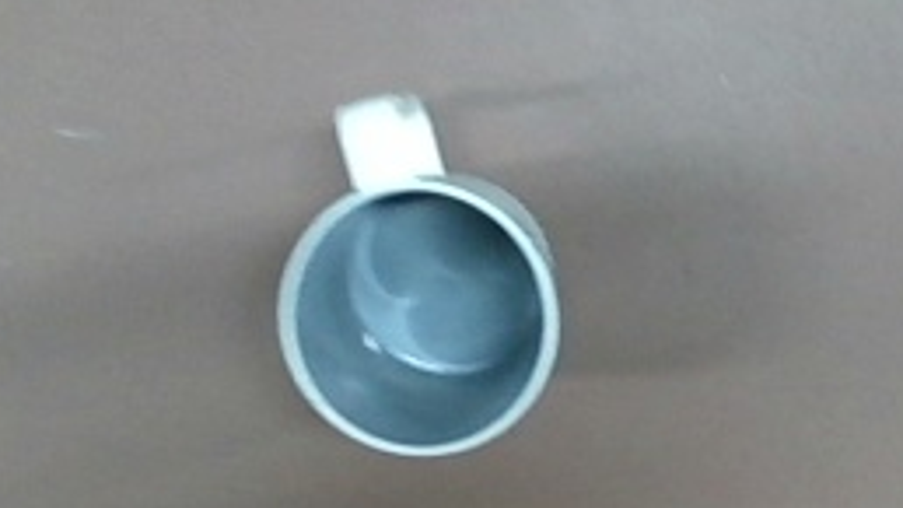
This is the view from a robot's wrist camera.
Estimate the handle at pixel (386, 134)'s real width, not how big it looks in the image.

3.0 centimetres

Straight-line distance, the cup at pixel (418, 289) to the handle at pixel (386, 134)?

7.3 centimetres

